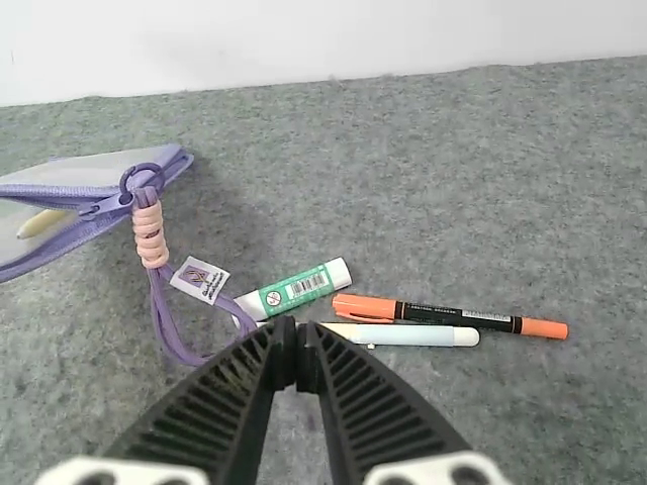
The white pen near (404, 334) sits 26.6 cm from the camera.
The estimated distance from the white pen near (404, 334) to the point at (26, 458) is 24.3 cm.
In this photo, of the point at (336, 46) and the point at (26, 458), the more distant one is the point at (336, 46).
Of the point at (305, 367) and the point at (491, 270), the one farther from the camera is the point at (491, 270).
